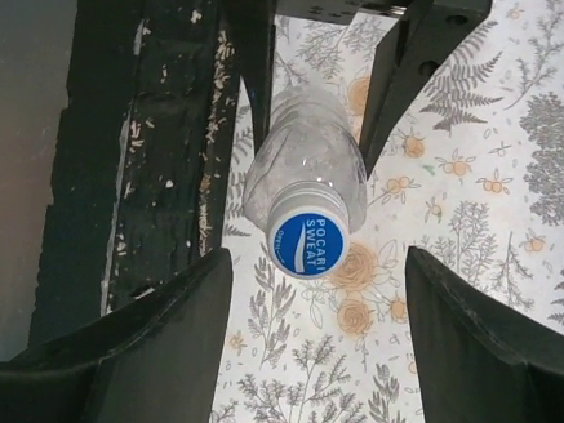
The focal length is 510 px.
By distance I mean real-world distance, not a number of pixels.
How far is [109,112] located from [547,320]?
41.1 centimetres

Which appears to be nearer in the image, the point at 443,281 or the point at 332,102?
the point at 443,281

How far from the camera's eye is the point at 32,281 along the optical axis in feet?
1.380

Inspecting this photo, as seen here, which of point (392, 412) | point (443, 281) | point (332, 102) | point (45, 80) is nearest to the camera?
point (443, 281)

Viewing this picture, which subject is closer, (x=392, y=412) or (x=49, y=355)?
(x=49, y=355)

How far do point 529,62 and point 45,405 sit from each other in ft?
1.596

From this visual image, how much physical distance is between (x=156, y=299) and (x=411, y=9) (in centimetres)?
15.7

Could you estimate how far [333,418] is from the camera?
41.0 centimetres

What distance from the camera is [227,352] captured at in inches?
16.35

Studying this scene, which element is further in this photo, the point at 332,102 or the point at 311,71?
the point at 311,71

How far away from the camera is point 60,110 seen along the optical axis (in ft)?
1.425

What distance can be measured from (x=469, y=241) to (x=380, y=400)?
0.151 metres

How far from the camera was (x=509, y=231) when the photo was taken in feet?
1.393

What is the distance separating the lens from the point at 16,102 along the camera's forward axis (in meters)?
0.435

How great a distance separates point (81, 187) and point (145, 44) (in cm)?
13.3

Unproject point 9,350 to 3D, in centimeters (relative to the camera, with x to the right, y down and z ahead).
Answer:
(-21.2, 10.8, 41.6)

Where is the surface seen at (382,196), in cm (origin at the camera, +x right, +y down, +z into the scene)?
(8.6, -1.3, 42.8)

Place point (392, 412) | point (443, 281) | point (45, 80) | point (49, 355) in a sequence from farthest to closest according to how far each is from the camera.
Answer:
1. point (45, 80)
2. point (392, 412)
3. point (443, 281)
4. point (49, 355)

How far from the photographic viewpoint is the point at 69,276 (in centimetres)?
42.1

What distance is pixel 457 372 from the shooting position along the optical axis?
0.088 m

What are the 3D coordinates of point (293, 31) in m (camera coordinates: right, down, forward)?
(0.011, -0.158, 0.441)

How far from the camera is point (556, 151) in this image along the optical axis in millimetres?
432

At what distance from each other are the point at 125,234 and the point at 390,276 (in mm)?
221
